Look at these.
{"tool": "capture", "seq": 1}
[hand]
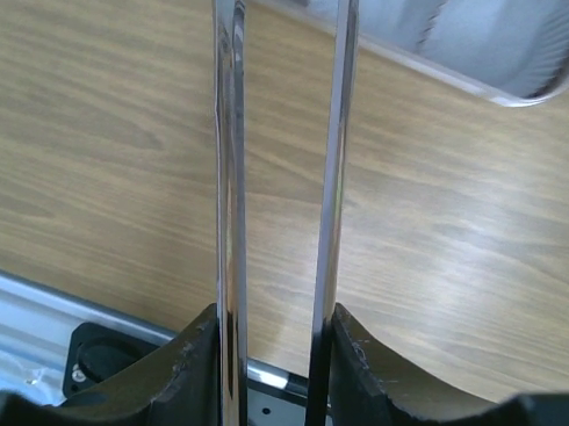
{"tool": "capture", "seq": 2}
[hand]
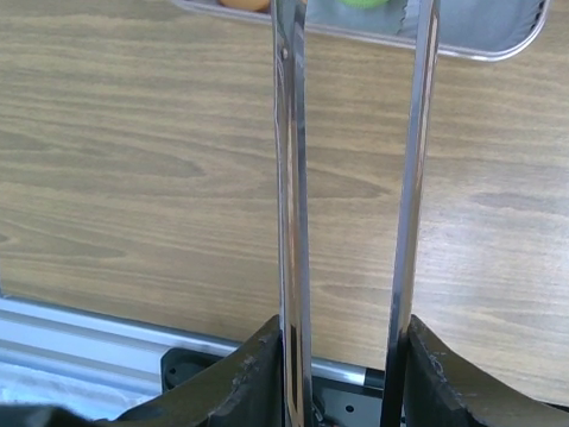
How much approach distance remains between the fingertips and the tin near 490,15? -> 17.3 centimeters
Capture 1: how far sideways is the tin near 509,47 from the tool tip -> right: 12.0 centimeters
